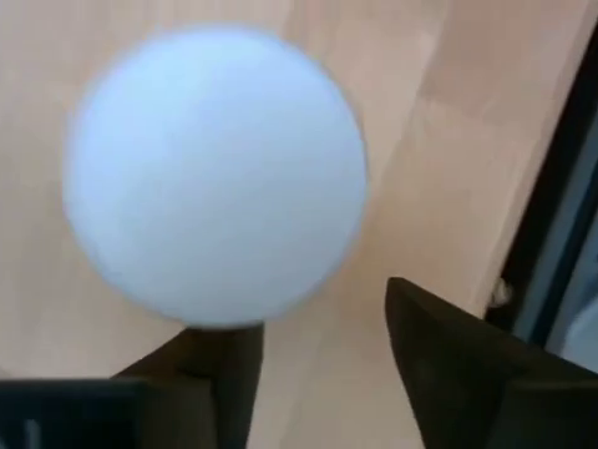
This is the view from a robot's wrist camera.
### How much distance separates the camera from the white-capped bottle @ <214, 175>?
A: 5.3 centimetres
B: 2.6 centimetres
A: 5.3 centimetres

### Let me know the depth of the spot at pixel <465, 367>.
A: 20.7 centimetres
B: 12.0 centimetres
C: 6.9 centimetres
C: 6.9 centimetres

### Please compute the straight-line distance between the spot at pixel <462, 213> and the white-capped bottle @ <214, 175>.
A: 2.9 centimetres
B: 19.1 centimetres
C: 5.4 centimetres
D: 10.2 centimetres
D: 10.2 centimetres

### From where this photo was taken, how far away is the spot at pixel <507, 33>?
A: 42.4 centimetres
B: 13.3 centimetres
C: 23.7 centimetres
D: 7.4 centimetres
B: 13.3 centimetres

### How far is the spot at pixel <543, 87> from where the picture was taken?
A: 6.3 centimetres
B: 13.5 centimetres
B: 13.5 centimetres

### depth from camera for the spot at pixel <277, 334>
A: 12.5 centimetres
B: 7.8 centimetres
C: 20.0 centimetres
A: 12.5 centimetres

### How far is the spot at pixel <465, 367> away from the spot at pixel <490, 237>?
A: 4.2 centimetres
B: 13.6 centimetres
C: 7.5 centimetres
C: 7.5 centimetres

